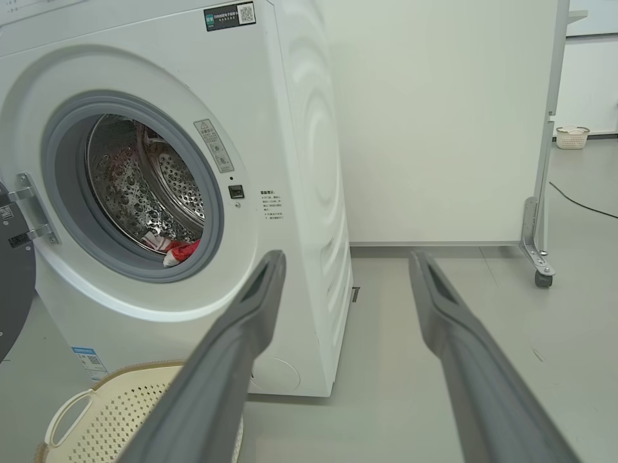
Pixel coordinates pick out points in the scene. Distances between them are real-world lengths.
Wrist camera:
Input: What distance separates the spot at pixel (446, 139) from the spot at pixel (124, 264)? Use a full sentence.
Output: The straight-line distance between the spot at pixel (446, 139) and the spot at pixel (124, 264) is 0.895 meters.
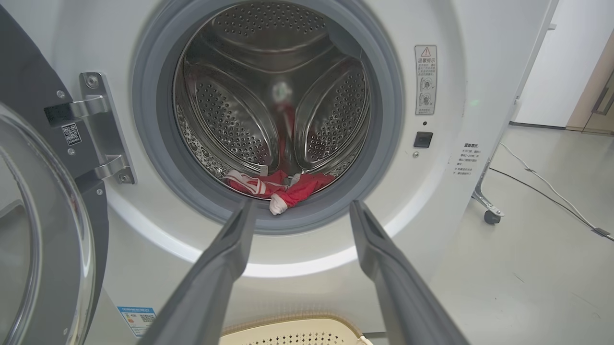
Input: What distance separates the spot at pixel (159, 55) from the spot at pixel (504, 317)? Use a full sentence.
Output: The straight-line distance between the spot at pixel (159, 55) and the spot at pixel (504, 317) is 0.908 meters.
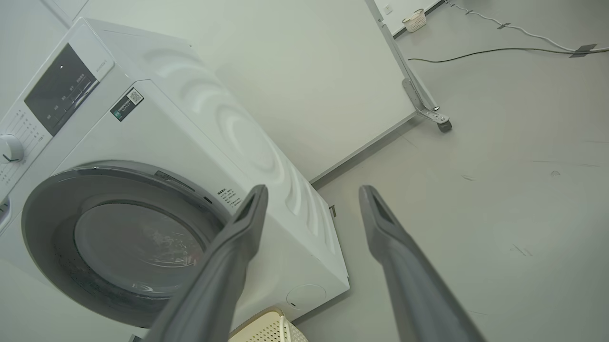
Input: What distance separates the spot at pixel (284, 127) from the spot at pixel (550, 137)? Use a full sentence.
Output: The straight-line distance between the spot at pixel (284, 127) and the spot at pixel (550, 137) is 0.891 meters.
